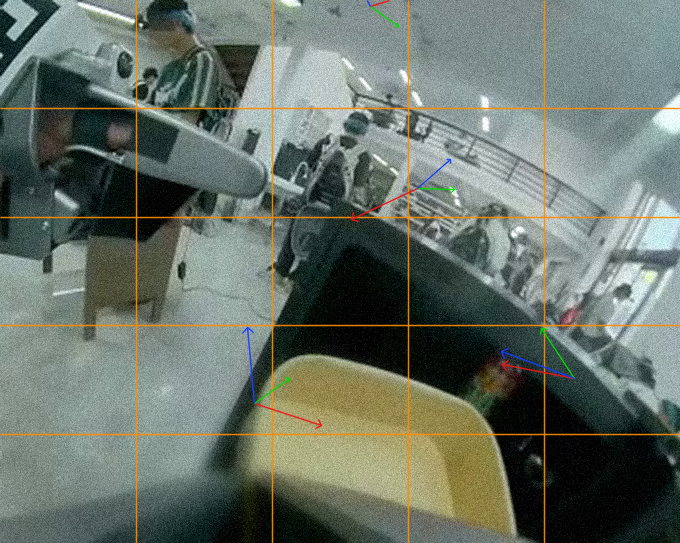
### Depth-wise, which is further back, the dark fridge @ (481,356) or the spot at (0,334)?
The spot at (0,334)

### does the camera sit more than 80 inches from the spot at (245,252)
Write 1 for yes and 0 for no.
1

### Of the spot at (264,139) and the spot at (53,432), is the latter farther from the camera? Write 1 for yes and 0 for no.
0

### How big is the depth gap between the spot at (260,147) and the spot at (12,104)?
146.7 inches

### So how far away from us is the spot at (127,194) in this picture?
6.1 inches

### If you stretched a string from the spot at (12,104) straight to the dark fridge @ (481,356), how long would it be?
20.0 inches

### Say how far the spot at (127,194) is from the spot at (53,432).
44.1 inches

